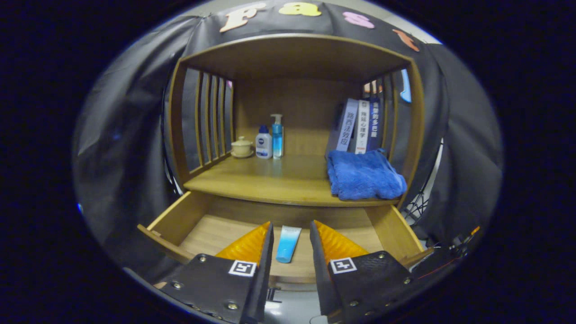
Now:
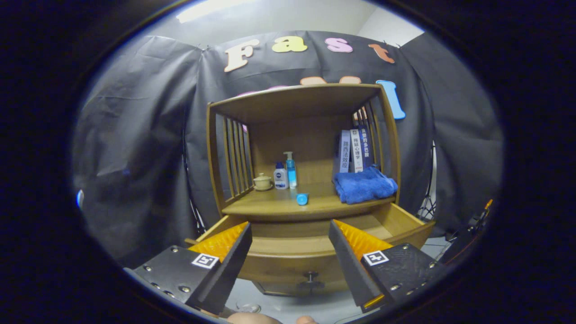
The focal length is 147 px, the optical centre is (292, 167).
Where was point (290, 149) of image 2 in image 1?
[280, 112]
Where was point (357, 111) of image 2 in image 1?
[371, 83]
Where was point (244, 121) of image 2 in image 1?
[229, 76]
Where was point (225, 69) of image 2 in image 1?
[221, 29]
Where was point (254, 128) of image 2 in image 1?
[241, 84]
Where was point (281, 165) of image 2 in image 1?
[265, 130]
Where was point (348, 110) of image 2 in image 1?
[359, 79]
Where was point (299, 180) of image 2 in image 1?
[285, 149]
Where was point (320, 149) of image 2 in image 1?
[316, 116]
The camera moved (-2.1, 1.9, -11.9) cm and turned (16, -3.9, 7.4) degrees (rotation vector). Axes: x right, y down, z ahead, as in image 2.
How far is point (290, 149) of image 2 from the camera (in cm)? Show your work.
Match in image 1: (280, 112)
Lens distortion: too large to triangulate
Depth by eye ≈ 74.5 cm
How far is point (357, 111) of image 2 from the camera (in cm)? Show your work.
Match in image 1: (371, 83)
Lens distortion: too large to triangulate
Depth by eye ≈ 59.2 cm
